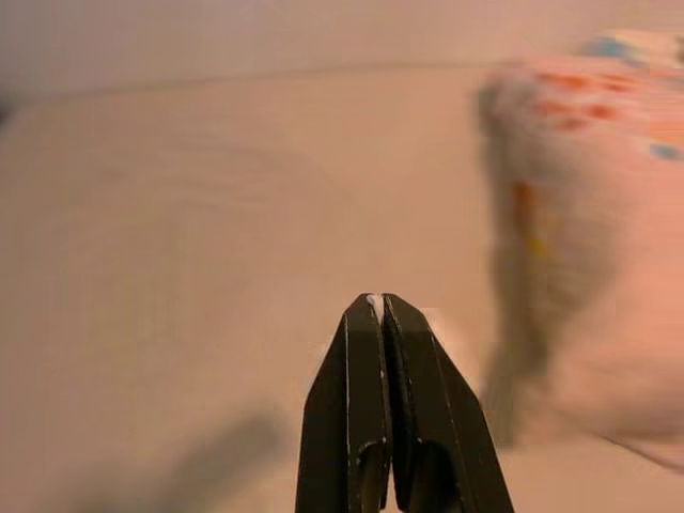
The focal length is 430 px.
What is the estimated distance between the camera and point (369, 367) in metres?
0.078

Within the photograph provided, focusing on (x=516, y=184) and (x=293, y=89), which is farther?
(x=293, y=89)

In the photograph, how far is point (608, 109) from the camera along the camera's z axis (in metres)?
0.465

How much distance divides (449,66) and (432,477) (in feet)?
3.018

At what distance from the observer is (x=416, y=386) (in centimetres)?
7.6

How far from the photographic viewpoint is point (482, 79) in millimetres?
830

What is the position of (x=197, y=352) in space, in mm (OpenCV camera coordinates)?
(-162, 109, 483)

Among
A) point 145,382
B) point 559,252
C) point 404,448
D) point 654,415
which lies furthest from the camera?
point 145,382

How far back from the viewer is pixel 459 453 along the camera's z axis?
0.066 m

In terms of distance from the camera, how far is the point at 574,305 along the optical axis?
34.7 centimetres

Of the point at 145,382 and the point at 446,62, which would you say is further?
the point at 446,62

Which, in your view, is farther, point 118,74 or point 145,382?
point 118,74

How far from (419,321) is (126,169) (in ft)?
2.577

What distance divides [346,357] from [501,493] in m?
0.033

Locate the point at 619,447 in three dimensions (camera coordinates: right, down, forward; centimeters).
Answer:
(24.1, 16.8, 37.7)

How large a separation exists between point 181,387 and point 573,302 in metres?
0.387

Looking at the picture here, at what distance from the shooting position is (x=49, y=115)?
2.738ft

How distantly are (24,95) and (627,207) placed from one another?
3.368 ft

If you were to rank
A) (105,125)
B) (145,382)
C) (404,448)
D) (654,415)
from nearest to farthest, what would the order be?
(404,448)
(654,415)
(145,382)
(105,125)

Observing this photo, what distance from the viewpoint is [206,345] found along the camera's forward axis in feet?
1.596

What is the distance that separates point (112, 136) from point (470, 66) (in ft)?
2.310

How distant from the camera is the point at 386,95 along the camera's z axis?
0.809 meters

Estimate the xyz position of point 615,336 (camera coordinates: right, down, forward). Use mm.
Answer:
(200, 60, 317)
